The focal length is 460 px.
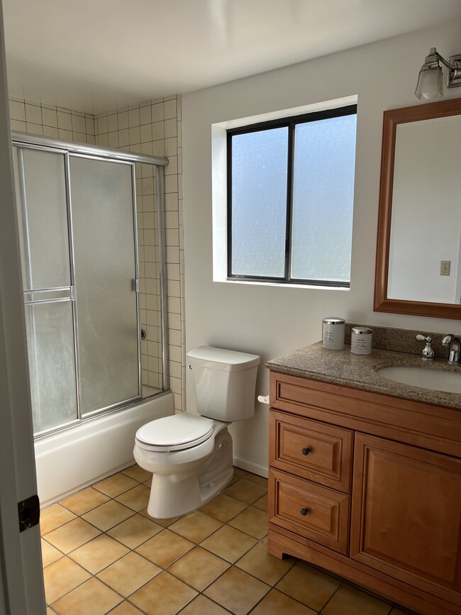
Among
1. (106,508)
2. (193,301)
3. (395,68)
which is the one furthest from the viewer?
(193,301)

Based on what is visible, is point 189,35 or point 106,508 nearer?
point 189,35

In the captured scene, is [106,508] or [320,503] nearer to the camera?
[320,503]

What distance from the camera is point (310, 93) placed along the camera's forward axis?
2.32 m

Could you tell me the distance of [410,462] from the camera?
163 cm

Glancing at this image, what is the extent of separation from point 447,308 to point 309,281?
80 centimetres

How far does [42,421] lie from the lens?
2.46 metres

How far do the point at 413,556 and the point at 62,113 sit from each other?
10.7ft

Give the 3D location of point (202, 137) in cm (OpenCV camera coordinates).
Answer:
(-17, -103, 279)

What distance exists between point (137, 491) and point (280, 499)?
0.97m

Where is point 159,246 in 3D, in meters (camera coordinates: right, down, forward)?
(-0.47, -0.40, 3.04)

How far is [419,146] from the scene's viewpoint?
6.59ft

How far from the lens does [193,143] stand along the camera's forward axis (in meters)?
2.83

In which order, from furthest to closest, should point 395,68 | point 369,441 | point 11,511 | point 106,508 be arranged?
point 106,508 > point 395,68 > point 369,441 > point 11,511

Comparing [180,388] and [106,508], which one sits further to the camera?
[180,388]

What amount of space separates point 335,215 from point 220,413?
4.13 feet

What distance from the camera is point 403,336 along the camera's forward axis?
212 centimetres

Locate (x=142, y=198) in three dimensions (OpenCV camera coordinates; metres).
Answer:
(-0.58, -0.72, 3.05)

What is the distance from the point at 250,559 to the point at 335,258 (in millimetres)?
1530

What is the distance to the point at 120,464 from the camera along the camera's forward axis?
9.32ft

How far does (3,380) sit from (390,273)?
5.85ft

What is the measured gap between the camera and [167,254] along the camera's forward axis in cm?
306

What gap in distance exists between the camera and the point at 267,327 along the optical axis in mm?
2637
